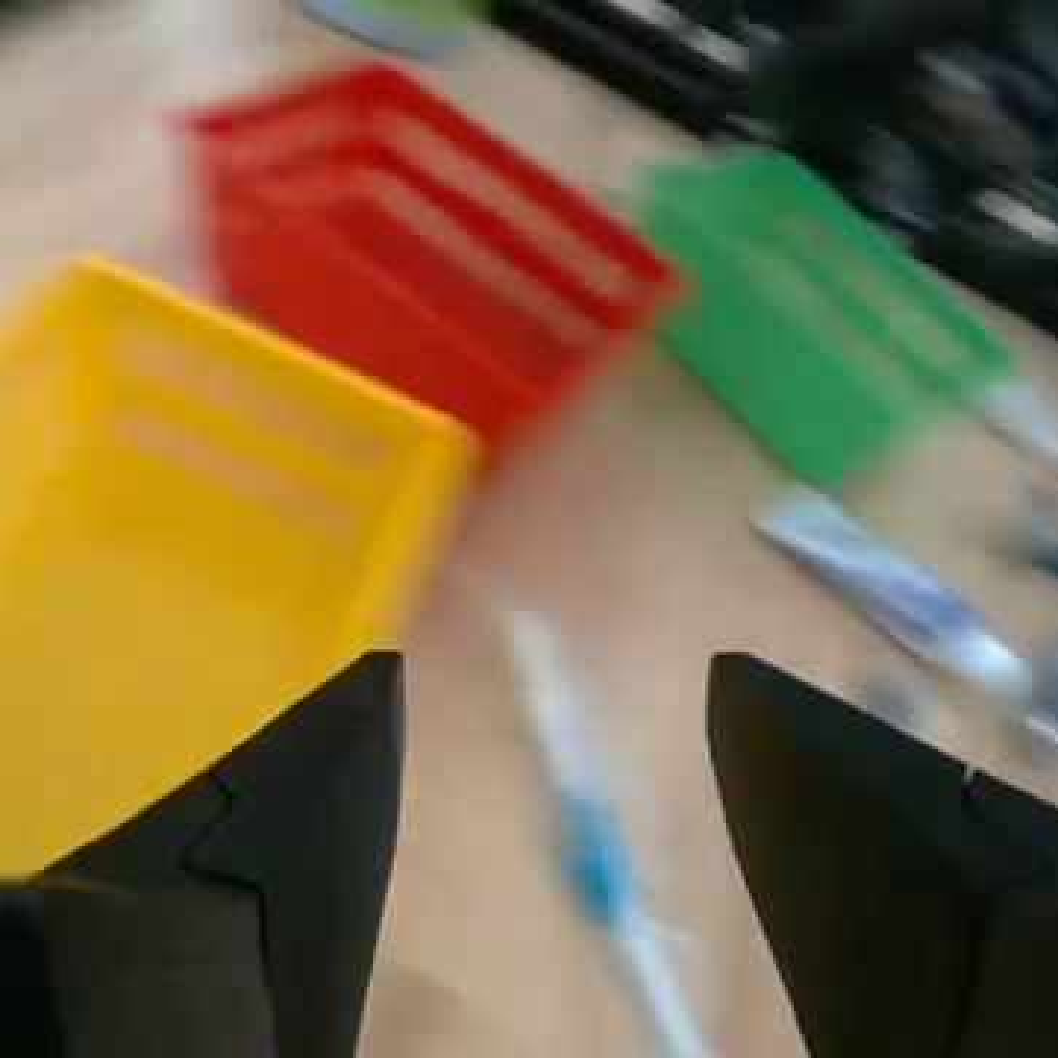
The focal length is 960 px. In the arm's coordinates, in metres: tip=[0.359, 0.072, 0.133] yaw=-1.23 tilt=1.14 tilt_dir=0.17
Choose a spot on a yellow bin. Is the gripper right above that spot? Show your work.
Yellow bin: pixel (30, 621)
Spot straight below the gripper: (304, 1044)
Error right in the picture ≈ -0.083 m
Error up in the picture ≈ 0.087 m
Picture right, in the arm's axes = (cos(yaw), sin(yaw)) = (cos(-1.23), sin(-1.23)) = (0.334, -0.942)
Picture up, in the arm's axes = (-sin(yaw), cos(yaw)) = (0.942, 0.334)
Move = error right × picture right + error up × picture up = -0.083 × (0.334, -0.942) + 0.087 × (0.942, 0.334) = (0.054, 0.107) m
Target = tip + move = (0.359, 0.072) + (0.054, 0.107) = (0.413, 0.179) m
Distance to move = √(0.054² + 0.107²) = 0.120 m
Lined up (within 0.02 m)? 0.120 ≥ 0.02, so no
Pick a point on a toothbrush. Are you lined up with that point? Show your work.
Toothbrush: pixel (571, 824)
Spot straight below the gripper: (304, 1044)
Error right in the picture ≈ 0.065 m
Error up in the picture ≈ 0.061 m
Picture right, in the arm's axes = (cos(yaw), sin(yaw)) = (cos(-1.23), sin(-1.23)) = (0.334, -0.942)
Picture up, in the arm's axes = (-sin(yaw), cos(yaw)) = (0.942, 0.334)
Move = error right × picture right + error up × picture up = 0.065 × (0.334, -0.942) + 0.061 × (0.942, 0.334) = (0.079, -0.041) m
Target = tip + move = (0.359, 0.072) + (0.079, -0.041) = (0.438, 0.031) m
Distance to move = √(0.079² + (-0.041)²) = 0.089 m
Lined up (within 0.02 m)? 0.089 ≥ 0.02, so no
